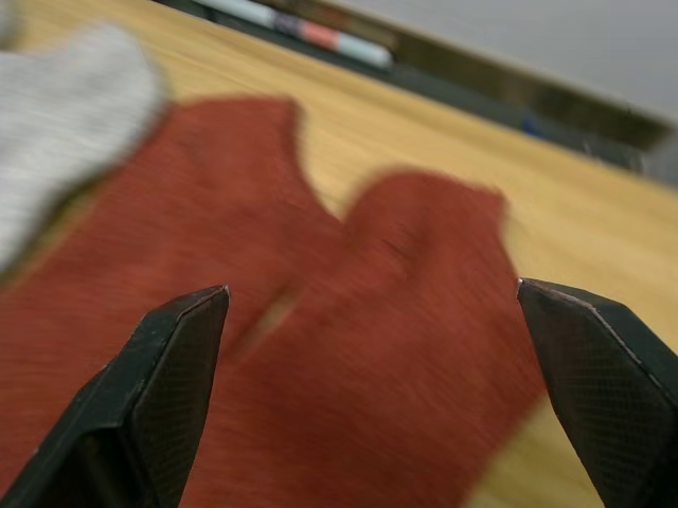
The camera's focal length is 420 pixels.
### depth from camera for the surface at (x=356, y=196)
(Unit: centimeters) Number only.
18.3

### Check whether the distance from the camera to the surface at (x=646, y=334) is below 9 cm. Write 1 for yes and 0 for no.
1

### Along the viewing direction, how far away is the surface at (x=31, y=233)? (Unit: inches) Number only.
6.8

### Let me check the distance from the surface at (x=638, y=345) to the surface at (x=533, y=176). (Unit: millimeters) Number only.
131

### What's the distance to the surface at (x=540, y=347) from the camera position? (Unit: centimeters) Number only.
9.5

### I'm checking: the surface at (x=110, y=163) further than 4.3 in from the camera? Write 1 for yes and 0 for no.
1

